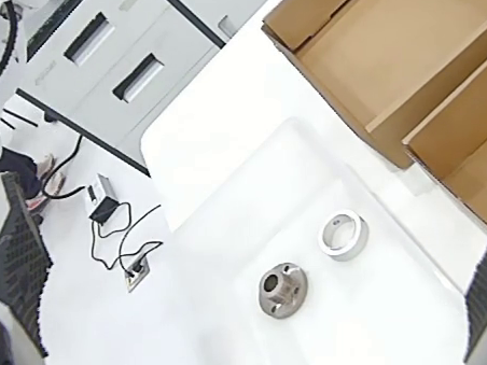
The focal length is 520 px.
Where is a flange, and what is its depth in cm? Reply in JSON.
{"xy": [283, 286], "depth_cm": 50.1}
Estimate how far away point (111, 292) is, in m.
2.092
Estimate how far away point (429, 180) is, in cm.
48.7
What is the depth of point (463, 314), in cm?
39.9
